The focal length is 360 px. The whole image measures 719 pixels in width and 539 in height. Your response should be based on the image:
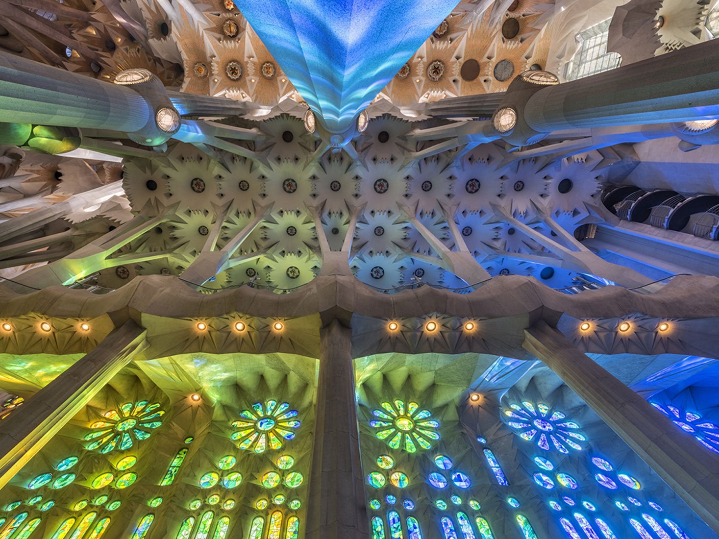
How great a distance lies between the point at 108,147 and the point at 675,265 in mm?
20483

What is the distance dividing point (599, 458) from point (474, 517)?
4070mm

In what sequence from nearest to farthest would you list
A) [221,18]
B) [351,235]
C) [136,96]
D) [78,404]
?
[78,404] → [136,96] → [351,235] → [221,18]

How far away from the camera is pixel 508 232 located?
16114 millimetres

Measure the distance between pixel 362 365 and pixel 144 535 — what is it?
5978 millimetres

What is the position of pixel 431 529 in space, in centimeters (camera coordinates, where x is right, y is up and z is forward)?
(157, -571, 784)

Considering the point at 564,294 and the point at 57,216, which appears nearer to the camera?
the point at 564,294

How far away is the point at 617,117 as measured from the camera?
20.7 ft

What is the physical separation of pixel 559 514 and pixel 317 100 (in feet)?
33.9

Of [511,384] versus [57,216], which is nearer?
[511,384]

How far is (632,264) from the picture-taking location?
15219 mm

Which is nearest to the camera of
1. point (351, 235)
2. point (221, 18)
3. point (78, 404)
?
point (78, 404)

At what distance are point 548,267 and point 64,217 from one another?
70.6ft

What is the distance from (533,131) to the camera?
8276 mm

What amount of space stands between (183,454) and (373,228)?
1045 centimetres

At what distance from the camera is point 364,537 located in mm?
4199

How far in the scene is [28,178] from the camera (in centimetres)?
1644

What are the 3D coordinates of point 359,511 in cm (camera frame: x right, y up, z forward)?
(-1, -303, 448)

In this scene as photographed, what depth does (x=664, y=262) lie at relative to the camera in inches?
529

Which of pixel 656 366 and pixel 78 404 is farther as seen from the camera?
pixel 656 366

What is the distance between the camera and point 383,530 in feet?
25.0

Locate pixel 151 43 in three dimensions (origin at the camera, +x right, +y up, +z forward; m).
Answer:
(-9.35, 10.15, 16.04)

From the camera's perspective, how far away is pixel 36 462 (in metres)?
8.87
